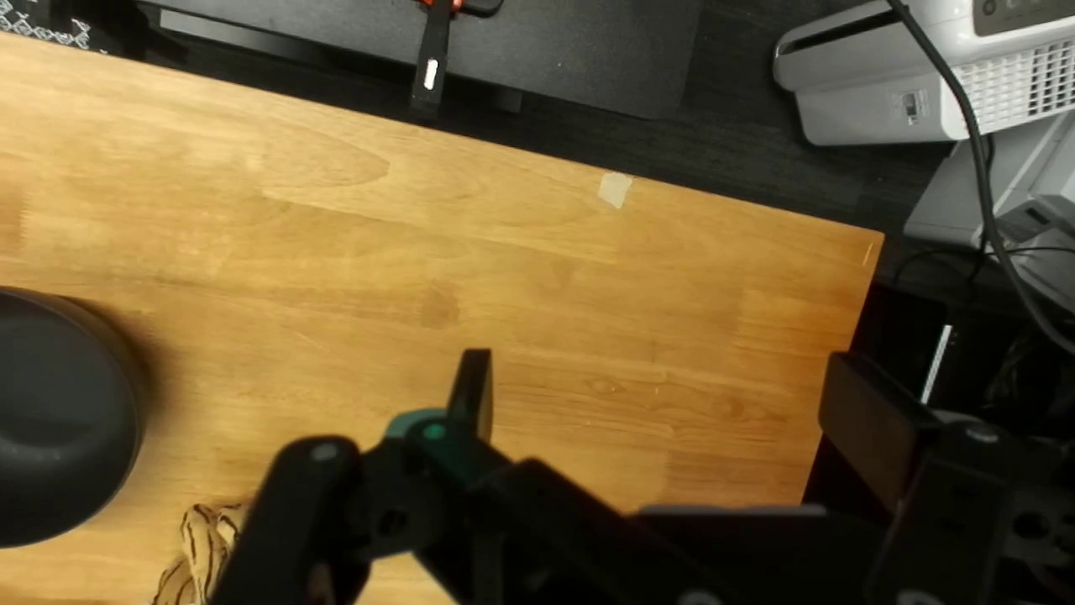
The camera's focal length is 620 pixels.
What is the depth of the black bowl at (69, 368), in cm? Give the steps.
True size ≈ 14.8 cm
Edges: (71, 302), (71, 528)
Size in the image = 528 − 302 = 226 px
Distance = focal length × true size ÷ size in the image = 620 × 14.8 ÷ 226 = 40.6 cm
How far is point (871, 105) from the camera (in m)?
1.111
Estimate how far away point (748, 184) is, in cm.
138.2
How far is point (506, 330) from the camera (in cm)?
48.7
